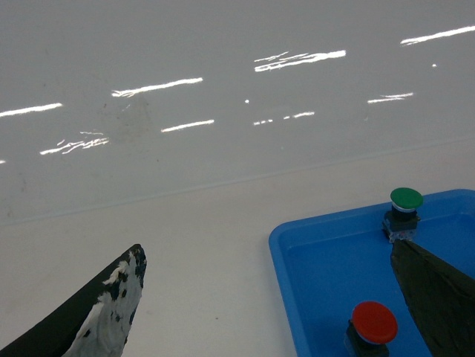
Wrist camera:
the red button at pixel column 373, row 320 vs the green button at pixel column 404, row 197 nearest fingers: the red button
